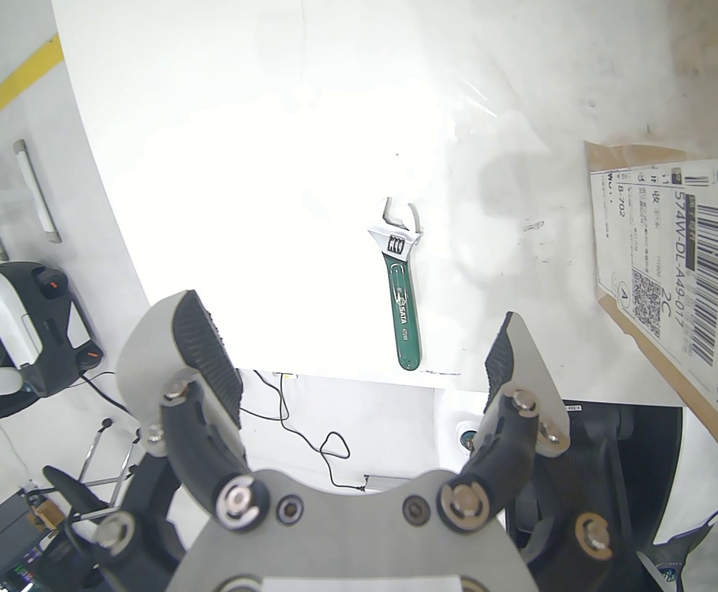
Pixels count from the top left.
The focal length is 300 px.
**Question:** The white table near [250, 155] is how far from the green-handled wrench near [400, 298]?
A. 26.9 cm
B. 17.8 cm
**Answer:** B. 17.8 cm

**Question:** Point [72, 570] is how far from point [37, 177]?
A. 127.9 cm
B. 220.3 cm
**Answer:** B. 220.3 cm

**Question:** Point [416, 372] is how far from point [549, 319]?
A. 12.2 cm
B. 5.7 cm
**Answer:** A. 12.2 cm

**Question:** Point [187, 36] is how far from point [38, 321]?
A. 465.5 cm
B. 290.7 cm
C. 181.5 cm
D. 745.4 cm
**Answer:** C. 181.5 cm

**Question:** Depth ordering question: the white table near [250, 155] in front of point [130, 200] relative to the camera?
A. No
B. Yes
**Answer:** B. Yes

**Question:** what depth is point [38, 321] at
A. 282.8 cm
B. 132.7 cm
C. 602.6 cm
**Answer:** B. 132.7 cm

